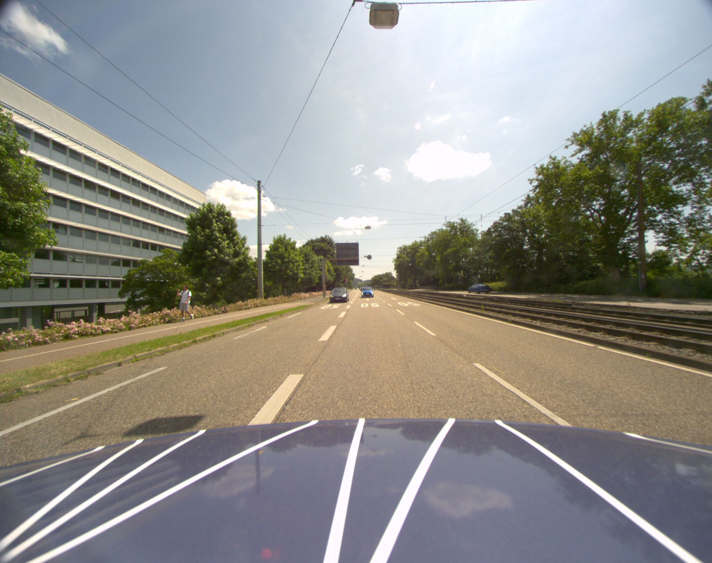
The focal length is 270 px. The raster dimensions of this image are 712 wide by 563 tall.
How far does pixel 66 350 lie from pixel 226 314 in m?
9.34

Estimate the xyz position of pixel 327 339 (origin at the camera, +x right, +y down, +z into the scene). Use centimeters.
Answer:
(-88, 185, 844)

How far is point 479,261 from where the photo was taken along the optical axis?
53.5 metres

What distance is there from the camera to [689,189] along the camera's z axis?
69.4ft

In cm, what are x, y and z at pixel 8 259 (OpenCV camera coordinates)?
(-931, -57, 739)

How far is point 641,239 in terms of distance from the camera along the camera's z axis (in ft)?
72.3

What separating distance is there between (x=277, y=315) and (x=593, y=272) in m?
35.0

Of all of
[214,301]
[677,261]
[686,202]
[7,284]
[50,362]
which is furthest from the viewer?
[677,261]

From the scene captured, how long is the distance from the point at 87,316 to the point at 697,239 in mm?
84642

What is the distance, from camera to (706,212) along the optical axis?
73.8 feet

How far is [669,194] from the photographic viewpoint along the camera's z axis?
23604 millimetres

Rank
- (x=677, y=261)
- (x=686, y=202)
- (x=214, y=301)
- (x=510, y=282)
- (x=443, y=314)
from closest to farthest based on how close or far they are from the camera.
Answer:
(x=443, y=314)
(x=214, y=301)
(x=686, y=202)
(x=677, y=261)
(x=510, y=282)

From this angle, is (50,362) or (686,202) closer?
(50,362)

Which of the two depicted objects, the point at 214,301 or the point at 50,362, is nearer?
the point at 50,362

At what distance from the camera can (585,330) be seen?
318 inches

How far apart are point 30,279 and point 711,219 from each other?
1715 inches

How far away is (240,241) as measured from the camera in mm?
19077

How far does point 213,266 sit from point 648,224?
34.9 metres

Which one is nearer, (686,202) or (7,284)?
(7,284)

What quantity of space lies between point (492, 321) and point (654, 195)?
23919mm

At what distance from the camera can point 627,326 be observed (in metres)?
8.78

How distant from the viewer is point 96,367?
607cm

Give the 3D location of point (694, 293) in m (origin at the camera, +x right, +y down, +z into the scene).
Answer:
(24.21, 0.83, 18.33)
